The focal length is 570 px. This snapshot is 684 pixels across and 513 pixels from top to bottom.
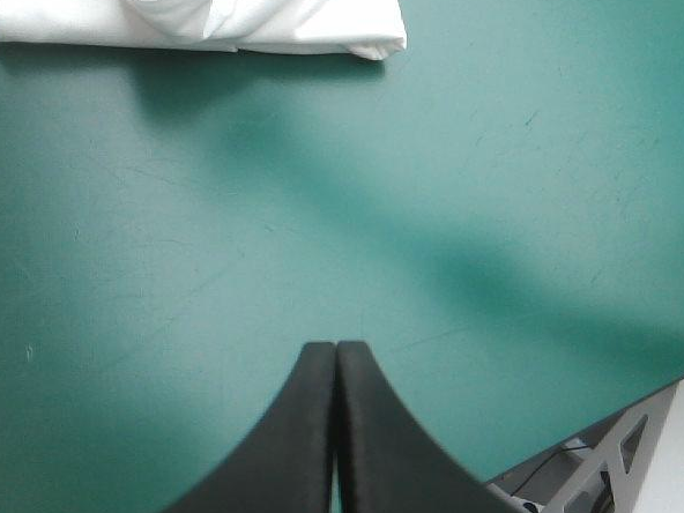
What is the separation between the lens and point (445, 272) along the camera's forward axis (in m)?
0.401

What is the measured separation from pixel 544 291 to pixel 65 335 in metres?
0.318

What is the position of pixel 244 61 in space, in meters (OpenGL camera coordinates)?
(-0.068, 0.136, -0.392)

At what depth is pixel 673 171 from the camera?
49.3cm

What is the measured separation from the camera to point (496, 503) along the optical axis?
0.219ft

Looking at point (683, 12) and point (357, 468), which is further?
point (683, 12)

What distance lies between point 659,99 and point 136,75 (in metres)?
0.437

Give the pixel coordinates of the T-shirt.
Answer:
[201,17]

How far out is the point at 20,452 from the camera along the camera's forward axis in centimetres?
29.9

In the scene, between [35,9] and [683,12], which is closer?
[35,9]

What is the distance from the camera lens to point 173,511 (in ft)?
0.210

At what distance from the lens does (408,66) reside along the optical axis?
17.09 inches

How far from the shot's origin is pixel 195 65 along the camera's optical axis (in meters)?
0.380

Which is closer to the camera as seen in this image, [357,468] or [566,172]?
[357,468]

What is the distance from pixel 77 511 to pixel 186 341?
9.9cm

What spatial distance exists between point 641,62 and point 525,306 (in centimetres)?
27.0

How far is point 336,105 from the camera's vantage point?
1.332 ft

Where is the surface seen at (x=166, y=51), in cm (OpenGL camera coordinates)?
(-11.7, 13.7, -37.6)
